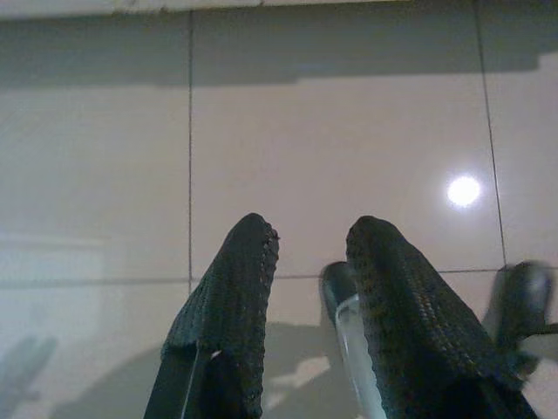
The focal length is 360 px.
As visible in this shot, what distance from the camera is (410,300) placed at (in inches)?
2.66

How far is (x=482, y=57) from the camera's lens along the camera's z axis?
26.58 inches

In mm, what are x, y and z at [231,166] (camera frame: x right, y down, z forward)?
(-95, -84, 663)

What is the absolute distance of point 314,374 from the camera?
0.608 m

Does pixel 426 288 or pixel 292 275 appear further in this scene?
pixel 292 275

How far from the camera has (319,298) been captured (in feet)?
2.033

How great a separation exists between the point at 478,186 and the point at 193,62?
592mm

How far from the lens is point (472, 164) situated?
2.124 ft

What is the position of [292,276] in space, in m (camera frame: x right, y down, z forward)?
(0.019, 0.117, 0.636)

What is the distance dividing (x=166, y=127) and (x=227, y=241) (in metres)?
0.650

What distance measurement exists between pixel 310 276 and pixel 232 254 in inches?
22.29

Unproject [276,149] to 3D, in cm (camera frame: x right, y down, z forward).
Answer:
(-1.0, -11.6, 66.5)

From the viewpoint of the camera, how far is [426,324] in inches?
2.49

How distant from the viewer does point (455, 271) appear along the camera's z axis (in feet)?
2.055

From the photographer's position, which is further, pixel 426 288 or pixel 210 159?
pixel 210 159

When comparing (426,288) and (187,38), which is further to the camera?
(187,38)

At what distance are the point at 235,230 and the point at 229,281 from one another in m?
0.020

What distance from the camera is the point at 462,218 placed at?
25.12 inches

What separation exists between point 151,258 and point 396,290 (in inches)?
25.22

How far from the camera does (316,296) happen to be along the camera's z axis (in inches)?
24.48

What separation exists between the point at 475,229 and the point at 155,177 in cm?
59.9
